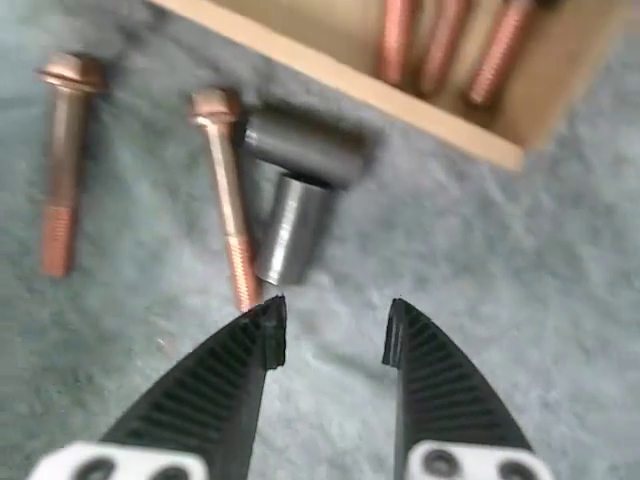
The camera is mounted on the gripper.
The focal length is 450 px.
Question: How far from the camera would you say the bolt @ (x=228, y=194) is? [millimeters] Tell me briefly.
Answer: 143 mm.

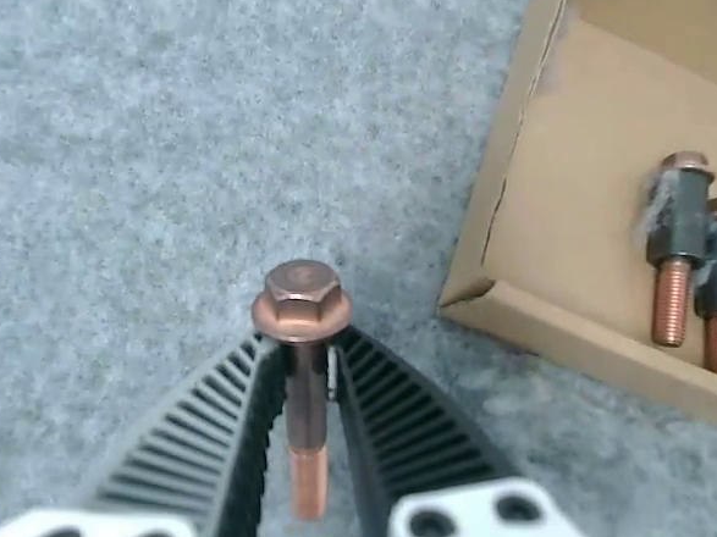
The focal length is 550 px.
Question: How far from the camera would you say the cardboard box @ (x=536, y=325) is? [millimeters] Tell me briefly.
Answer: 159 mm.

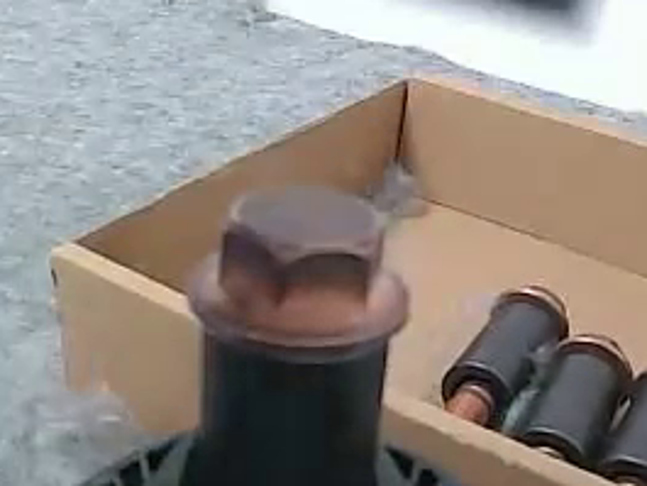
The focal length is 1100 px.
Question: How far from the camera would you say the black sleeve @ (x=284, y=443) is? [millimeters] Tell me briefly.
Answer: 97 mm.

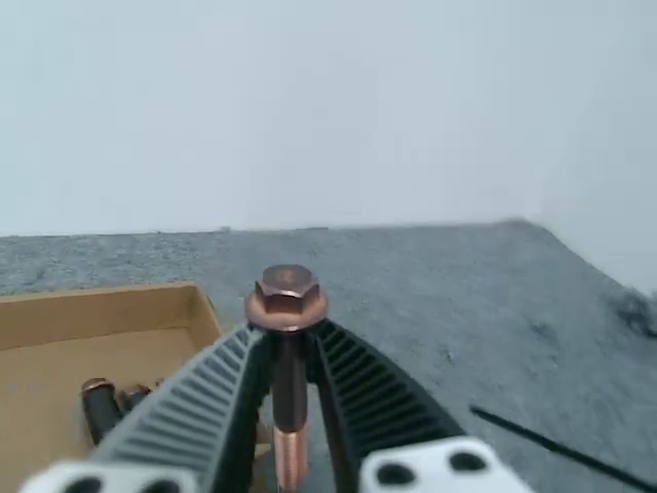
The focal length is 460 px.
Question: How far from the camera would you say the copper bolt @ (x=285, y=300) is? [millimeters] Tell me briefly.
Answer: 108 mm.

